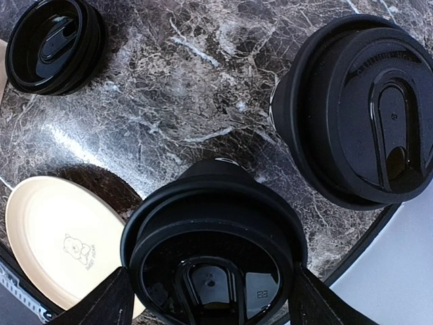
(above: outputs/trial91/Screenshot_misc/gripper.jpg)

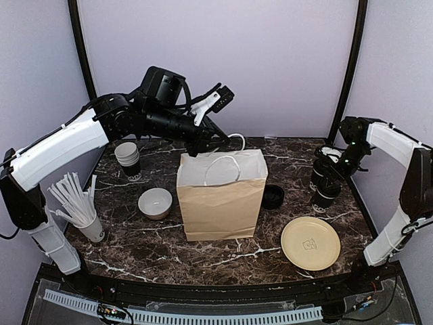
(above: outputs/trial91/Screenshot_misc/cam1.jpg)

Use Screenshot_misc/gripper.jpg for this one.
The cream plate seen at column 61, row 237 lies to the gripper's left.
